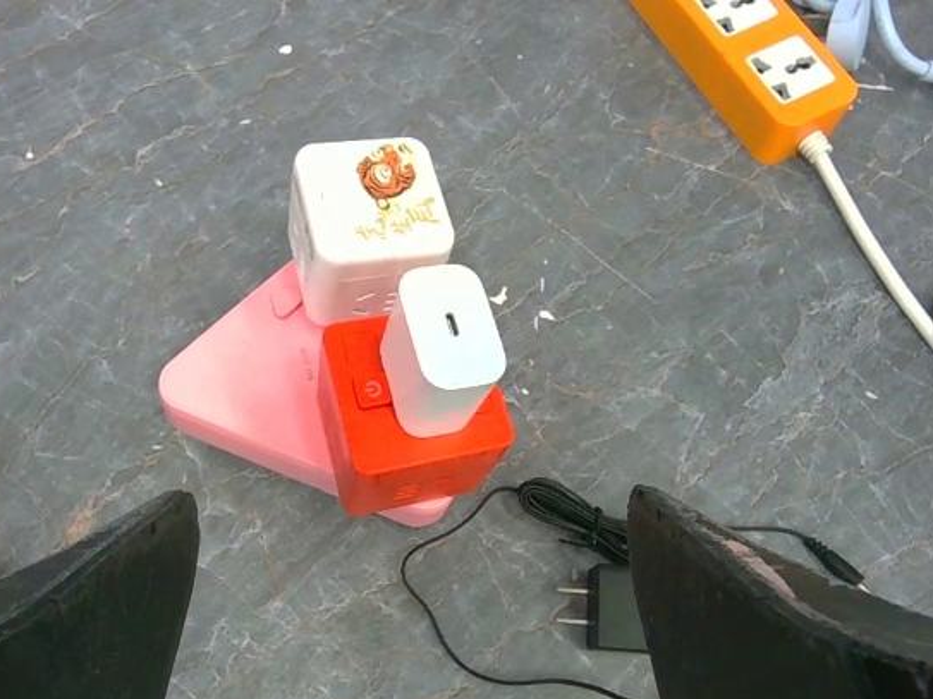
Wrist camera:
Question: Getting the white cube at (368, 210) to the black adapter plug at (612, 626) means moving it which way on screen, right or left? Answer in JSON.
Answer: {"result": "right"}

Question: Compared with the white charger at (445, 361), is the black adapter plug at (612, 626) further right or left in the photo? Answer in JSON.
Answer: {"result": "right"}

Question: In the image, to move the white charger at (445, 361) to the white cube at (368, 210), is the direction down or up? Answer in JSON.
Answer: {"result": "up"}

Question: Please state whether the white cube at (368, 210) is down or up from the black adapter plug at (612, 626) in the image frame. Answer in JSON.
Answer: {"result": "up"}

